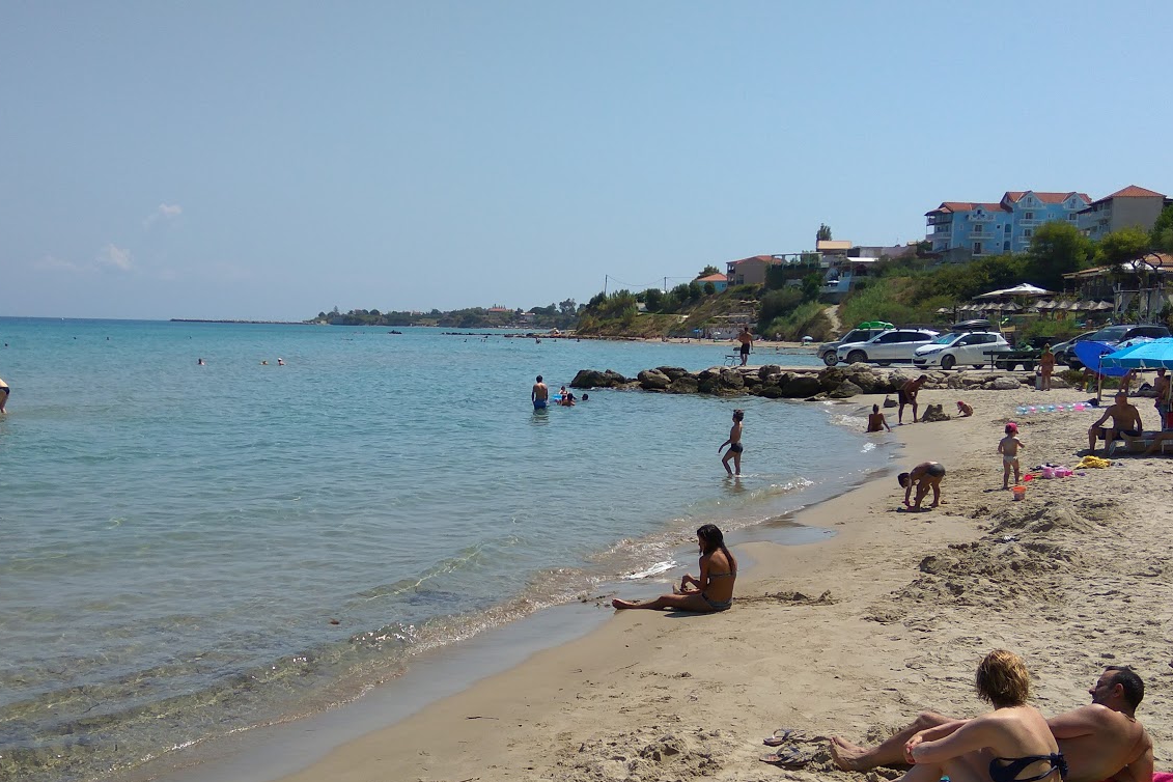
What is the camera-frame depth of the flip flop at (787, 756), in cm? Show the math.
Edges: (761, 760), (820, 751)
Real span across the view ≈ 32.8 cm
Span in the image = √((820 − 761)² + (760 − 751)²) = 60 px
Focal length ≈ 1010 px
Depth = focal length × real span ÷ span in the image = 1010 × 32.8 ÷ 60 = 552.1 cm
